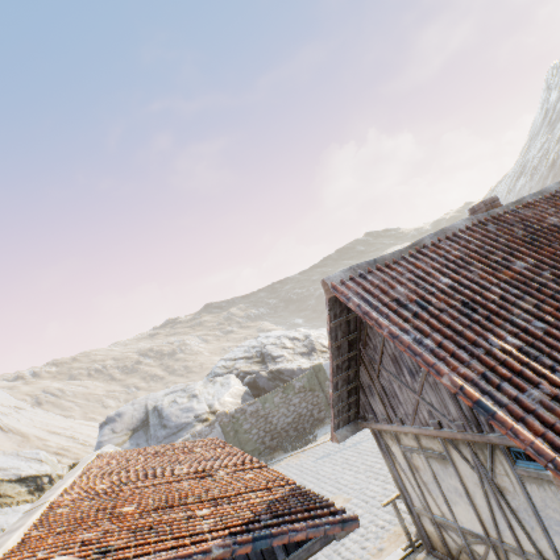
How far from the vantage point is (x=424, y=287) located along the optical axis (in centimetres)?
660

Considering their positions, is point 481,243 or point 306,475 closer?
point 481,243

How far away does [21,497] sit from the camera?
18605mm

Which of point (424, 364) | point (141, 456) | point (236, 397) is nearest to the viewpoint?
point (424, 364)

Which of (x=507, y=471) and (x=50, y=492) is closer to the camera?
(x=507, y=471)

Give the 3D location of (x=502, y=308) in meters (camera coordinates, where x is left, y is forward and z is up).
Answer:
(-3.26, 6.04, -0.42)

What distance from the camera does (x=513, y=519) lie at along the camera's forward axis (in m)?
6.32

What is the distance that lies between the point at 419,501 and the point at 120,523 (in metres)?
5.82

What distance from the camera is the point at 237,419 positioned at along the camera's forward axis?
79.0 feet

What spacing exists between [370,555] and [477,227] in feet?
26.2

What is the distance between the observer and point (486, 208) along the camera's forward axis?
895cm

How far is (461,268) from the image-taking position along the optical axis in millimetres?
6966

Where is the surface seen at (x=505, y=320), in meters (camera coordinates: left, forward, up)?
(-3.18, 5.84, -0.58)

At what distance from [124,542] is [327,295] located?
172 inches

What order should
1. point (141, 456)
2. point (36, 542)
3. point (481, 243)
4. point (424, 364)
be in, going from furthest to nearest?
point (141, 456) > point (481, 243) > point (36, 542) > point (424, 364)

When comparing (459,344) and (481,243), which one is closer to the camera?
(459,344)

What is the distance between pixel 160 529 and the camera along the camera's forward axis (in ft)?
18.7

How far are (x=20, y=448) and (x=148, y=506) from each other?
41481 mm

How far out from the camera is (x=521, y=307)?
599 centimetres

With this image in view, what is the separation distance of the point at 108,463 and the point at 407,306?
10.5m

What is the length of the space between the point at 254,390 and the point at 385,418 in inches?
849

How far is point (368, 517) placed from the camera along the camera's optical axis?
39.1 ft

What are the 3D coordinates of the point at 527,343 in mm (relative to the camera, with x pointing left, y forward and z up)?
(-3255, 5428, -829)
